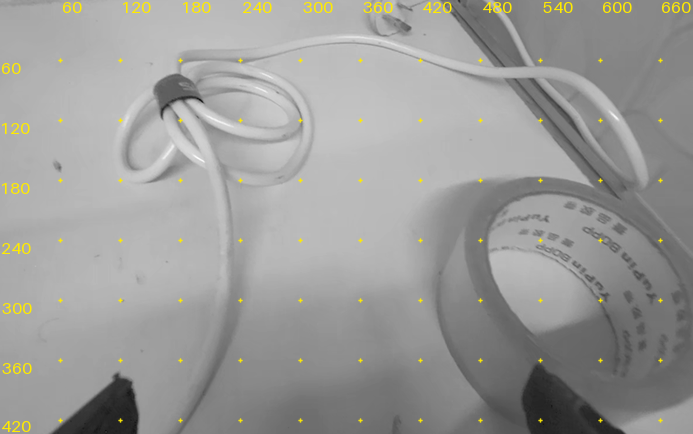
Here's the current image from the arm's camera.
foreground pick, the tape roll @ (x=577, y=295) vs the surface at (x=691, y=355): surface at (x=691, y=355)
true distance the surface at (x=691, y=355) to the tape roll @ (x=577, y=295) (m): 0.060
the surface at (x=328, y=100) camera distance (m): 0.281
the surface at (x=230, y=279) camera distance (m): 0.196
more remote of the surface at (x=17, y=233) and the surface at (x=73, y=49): surface at (x=73, y=49)
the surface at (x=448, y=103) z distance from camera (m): 0.295
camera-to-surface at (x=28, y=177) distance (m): 0.218
